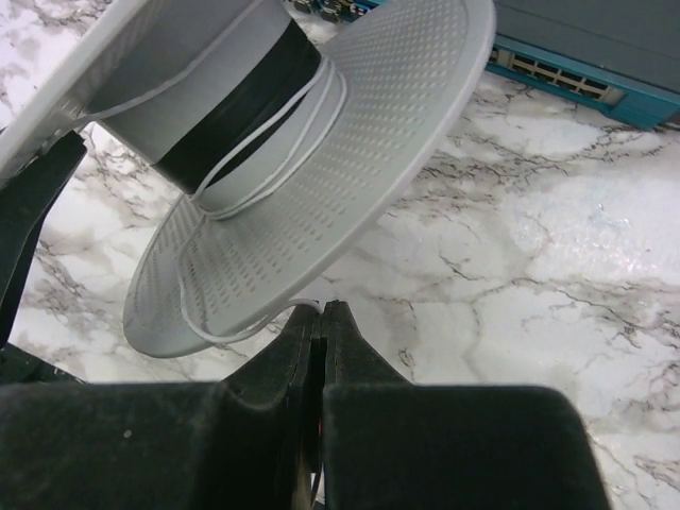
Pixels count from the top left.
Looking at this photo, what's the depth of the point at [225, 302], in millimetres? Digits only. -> 126
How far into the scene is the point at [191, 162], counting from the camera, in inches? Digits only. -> 5.9
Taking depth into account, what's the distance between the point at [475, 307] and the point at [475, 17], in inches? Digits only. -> 7.6
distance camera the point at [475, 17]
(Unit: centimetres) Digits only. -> 11.9
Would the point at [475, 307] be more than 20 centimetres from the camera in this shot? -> yes
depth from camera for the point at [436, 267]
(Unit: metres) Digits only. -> 0.284
